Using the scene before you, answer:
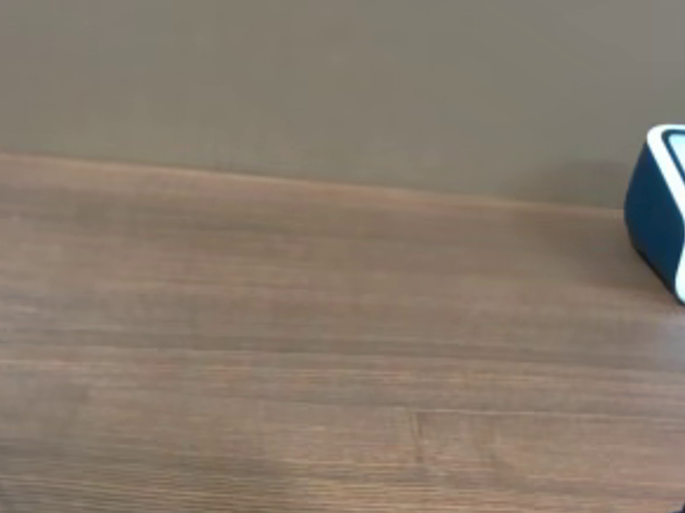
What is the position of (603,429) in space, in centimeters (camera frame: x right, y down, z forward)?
(13.3, 8.9, 39.5)

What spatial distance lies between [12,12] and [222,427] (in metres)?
0.381

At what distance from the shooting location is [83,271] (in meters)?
0.465

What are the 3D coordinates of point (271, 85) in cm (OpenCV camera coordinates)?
(-5.6, -13.3, 59.7)

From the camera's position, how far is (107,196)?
56.2 centimetres

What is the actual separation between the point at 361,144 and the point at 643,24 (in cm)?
23.1

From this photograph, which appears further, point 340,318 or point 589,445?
point 340,318

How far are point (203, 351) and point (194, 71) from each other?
0.266 meters

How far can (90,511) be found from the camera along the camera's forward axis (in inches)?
12.06

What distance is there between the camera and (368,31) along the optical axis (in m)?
0.579

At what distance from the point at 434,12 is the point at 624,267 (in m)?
0.233

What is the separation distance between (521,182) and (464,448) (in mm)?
328

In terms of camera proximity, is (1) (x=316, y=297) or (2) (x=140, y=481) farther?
(1) (x=316, y=297)

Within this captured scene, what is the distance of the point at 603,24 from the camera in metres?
0.584

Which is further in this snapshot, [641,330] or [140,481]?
[641,330]

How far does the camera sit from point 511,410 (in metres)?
0.399

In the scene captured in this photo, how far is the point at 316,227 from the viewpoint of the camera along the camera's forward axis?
56.0cm

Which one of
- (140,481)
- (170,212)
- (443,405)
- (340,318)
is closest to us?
(140,481)

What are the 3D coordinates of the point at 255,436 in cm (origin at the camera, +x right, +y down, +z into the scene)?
(-4.2, 8.5, 35.8)

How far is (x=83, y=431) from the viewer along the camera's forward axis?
0.345 meters

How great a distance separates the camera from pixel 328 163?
24.78 inches

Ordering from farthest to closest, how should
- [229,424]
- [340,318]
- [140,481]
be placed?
[340,318] > [229,424] > [140,481]

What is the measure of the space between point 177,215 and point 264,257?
84 mm
